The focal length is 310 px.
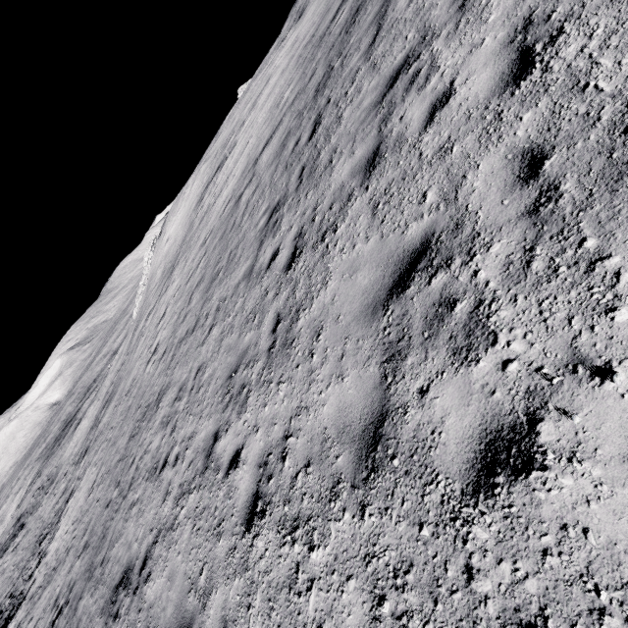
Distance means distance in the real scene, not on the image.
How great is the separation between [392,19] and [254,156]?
344 inches

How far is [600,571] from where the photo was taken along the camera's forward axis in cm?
153

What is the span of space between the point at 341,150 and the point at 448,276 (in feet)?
14.1

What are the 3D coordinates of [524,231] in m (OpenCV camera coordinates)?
(1.67, -0.66, 2.49)

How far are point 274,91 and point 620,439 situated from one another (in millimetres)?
21362

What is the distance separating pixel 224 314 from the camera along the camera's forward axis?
8484 mm

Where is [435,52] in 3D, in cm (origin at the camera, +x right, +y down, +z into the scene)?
(178, -385, 462)

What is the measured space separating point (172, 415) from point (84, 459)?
845 inches

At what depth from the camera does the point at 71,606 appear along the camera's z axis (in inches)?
405

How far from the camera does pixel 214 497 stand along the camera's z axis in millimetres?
5074

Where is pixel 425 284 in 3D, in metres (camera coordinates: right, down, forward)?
(1.11, -0.30, 3.12)

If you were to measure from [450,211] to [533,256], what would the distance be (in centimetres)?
107

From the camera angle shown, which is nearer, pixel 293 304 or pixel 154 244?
pixel 293 304

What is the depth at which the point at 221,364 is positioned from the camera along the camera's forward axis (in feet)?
23.6

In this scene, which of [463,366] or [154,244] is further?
[154,244]

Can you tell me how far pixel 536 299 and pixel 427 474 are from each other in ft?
4.97

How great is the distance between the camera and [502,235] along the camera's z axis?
263 centimetres

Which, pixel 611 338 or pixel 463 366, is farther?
pixel 463 366

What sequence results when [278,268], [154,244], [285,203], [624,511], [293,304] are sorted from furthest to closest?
[154,244]
[285,203]
[278,268]
[293,304]
[624,511]

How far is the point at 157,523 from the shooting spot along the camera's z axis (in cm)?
678

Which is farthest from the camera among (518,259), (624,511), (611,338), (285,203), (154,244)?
(154,244)

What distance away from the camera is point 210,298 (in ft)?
34.3

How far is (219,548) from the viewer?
14.4ft
